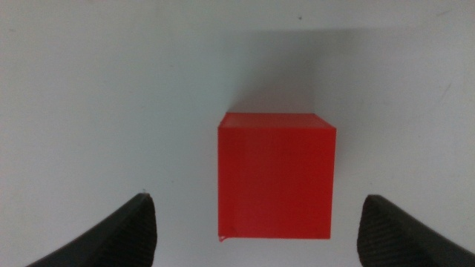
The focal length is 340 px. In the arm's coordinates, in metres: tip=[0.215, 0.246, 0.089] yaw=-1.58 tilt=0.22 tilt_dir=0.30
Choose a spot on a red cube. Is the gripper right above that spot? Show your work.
Red cube: pixel (274, 176)
Going straight down, the gripper lands at: (257, 194)
Offset right in the image ≈ 0.008 m
Offset up in the image ≈ 0.008 m
Image right, in the arm's axes = (cos(yaw), sin(yaw)) = (cos(-1.58), sin(-1.58)) = (-0.009, -1.000)
Image up, in the arm's axes = (-sin(yaw), cos(yaw)) = (1.000, -0.009)
Move = offset right · image right + offset up · image up = 0.008 · (-0.009, -1.000) + 0.008 · (1.000, -0.009) = (0.008, -0.008) m
New position = tip + move = (0.215, 0.246) + (0.008, -0.008) = (0.223, 0.238) m
Distance to move = √(0.008² + (-0.008)²) = 0.011 m
Lined up (within 0.02 m)? 0.011 < 0.02, so yes
